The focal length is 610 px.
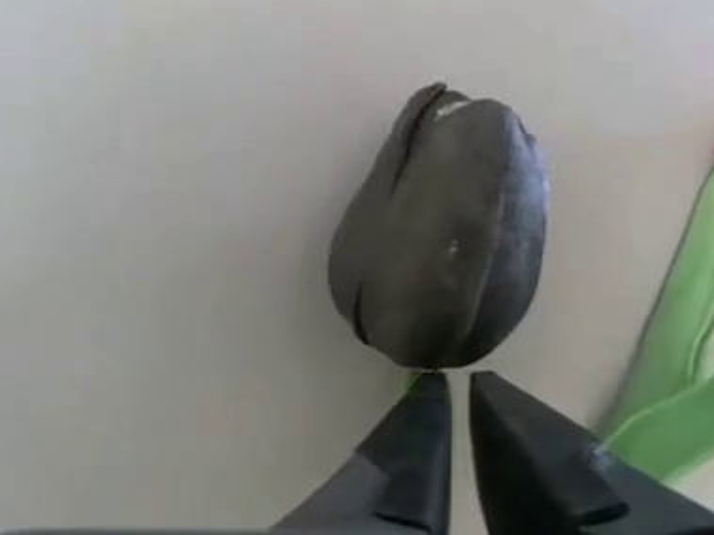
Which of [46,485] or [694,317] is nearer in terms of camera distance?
[46,485]

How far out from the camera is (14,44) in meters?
0.089

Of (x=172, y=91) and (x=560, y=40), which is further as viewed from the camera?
(x=560, y=40)

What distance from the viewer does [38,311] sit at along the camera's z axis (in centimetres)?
9.7

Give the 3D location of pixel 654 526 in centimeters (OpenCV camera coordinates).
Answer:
(2.8, 2.4, 5.3)

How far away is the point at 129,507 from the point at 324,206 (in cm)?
6.4

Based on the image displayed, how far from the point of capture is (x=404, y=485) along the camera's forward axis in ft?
0.210

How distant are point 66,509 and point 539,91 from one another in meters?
0.116

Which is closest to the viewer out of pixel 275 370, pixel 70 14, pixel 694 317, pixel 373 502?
pixel 373 502

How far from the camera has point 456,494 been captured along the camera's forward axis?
13.7 centimetres

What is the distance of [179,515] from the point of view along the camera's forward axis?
0.372 ft

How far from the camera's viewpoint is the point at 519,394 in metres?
0.090

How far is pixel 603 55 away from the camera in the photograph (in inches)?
4.88

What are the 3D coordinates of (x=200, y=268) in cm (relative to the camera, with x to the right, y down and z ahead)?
(-2.6, 0.0, 10.5)

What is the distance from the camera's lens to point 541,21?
117 millimetres

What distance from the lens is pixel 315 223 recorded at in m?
0.110

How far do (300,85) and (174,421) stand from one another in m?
0.062

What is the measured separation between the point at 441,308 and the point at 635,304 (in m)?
0.075

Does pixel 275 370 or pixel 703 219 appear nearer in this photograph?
pixel 275 370

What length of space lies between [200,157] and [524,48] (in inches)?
2.53

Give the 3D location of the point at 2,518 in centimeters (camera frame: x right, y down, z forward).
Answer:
(-5.9, 4.2, 10.2)

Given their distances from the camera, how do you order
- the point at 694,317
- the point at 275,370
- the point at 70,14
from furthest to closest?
1. the point at 694,317
2. the point at 275,370
3. the point at 70,14
